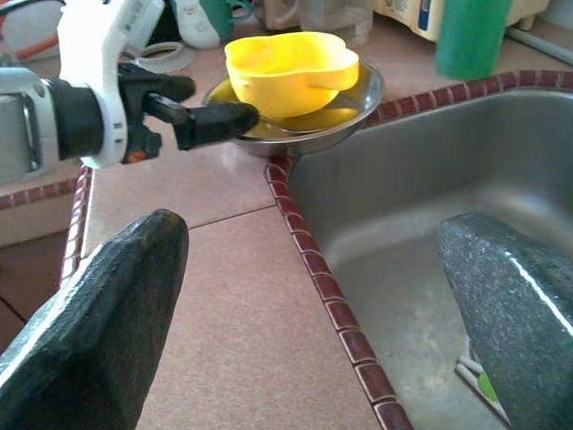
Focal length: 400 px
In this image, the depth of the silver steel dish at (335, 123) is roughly 13 inches.
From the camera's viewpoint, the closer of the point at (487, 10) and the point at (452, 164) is the point at (487, 10).
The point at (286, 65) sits 15 inches from the camera.
